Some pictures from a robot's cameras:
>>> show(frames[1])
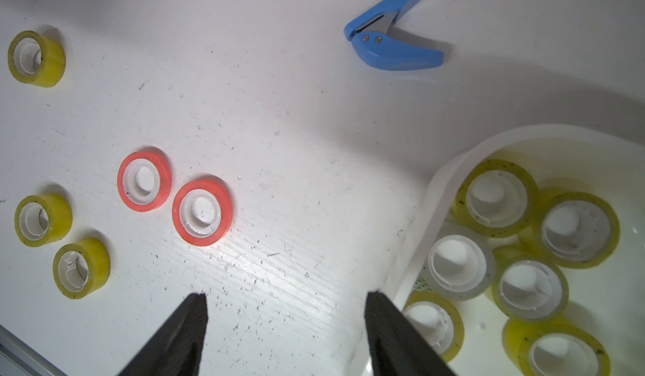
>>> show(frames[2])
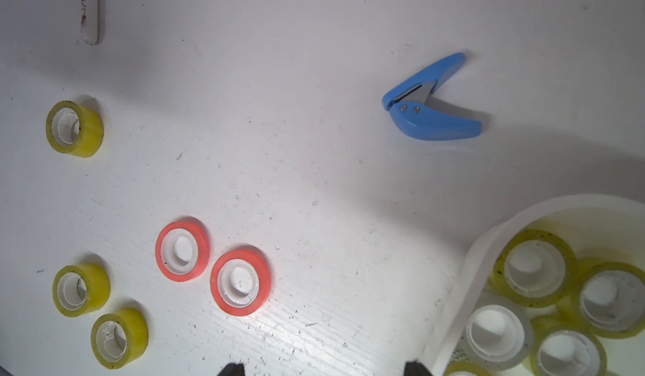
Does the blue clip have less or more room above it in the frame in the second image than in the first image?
More.
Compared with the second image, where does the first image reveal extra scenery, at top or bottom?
Bottom.
